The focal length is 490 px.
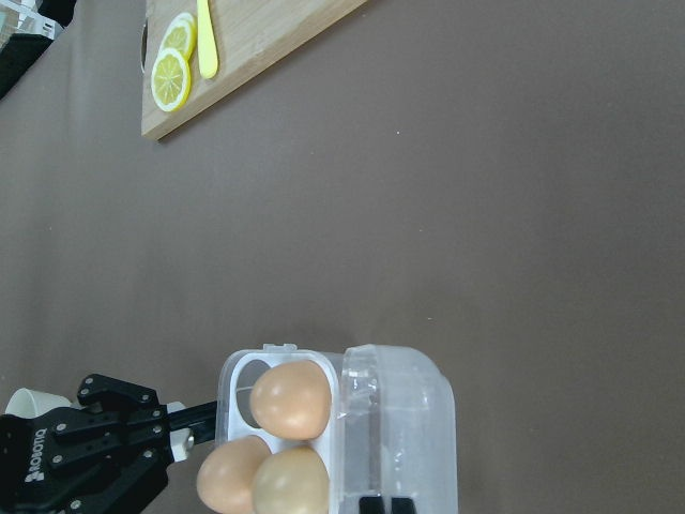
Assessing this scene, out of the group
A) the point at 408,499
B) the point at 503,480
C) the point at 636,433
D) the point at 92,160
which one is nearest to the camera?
the point at 408,499

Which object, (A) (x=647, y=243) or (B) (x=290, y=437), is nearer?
(A) (x=647, y=243)

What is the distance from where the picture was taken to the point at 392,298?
11.47 inches

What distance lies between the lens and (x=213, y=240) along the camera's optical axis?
421mm

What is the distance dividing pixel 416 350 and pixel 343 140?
0.498ft

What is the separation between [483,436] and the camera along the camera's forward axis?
0.240 meters

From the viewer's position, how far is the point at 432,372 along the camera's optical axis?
0.849 feet

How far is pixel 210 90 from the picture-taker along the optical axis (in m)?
0.433

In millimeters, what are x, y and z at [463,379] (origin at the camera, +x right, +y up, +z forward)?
(61, -64, 253)

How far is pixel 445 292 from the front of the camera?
0.882 feet

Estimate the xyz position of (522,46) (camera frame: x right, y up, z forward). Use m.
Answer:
(0.095, 0.111, 0.262)

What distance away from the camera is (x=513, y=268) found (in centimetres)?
24.6

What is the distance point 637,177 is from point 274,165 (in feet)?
0.818

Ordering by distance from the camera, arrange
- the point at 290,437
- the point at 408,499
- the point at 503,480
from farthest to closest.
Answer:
the point at 290,437 → the point at 503,480 → the point at 408,499

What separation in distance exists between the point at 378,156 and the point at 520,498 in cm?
20.4

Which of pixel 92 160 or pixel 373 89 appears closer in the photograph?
pixel 373 89

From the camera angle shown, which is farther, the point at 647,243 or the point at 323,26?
the point at 323,26

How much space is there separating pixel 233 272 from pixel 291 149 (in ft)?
0.354

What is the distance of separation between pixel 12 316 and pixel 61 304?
18.6 cm

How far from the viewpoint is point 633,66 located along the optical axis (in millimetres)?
224

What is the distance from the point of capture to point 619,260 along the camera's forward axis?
0.708ft

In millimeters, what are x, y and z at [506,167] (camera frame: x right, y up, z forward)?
(85, 46, 257)

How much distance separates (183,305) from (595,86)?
0.353m
